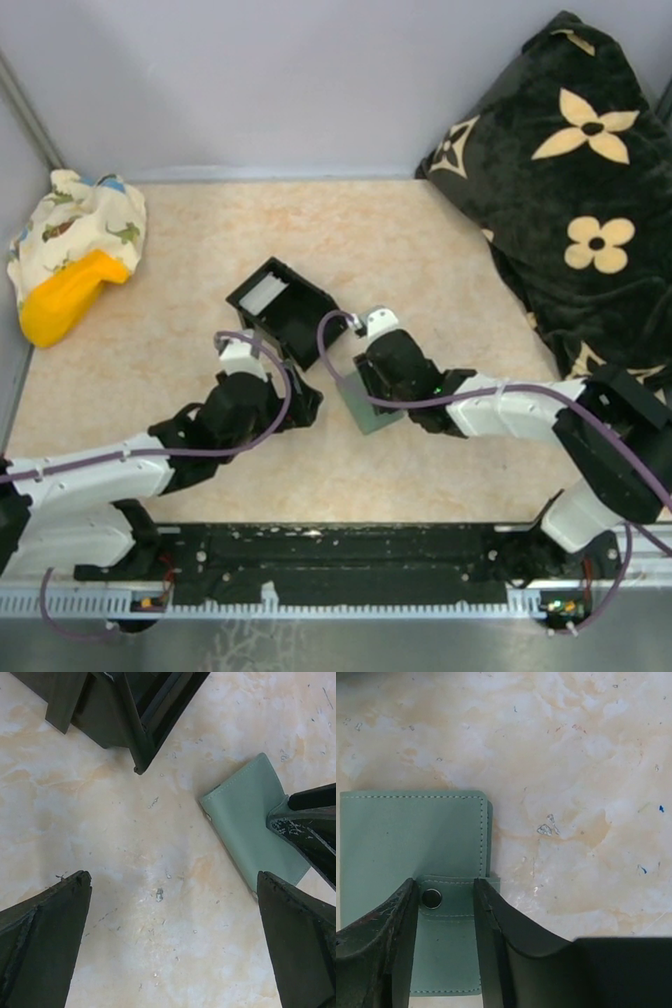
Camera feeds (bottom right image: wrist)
the spot at (337,878) depth (inches) ... 6
Euclidean the spot at (454,921)–the spot at (557,689) (inches) ... 5
camera proximity the spot at (634,845) vs the card holder @ (404,840) ... card holder @ (404,840)
the spot at (603,757) depth estimate (inches) ... 7
the spot at (651,753) z distance from camera (inches) ... 7
